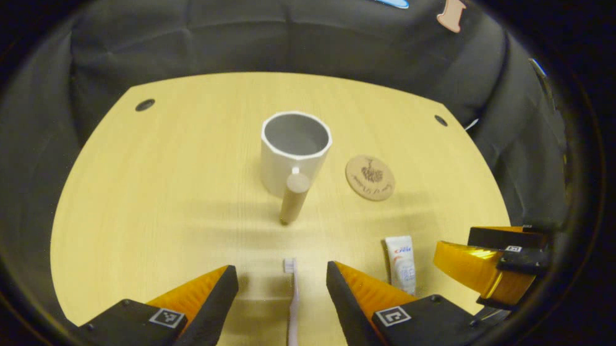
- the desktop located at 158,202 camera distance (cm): 23.0
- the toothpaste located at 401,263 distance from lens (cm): 23.7
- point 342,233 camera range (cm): 26.6
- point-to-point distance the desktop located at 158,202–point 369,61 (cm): 72.5
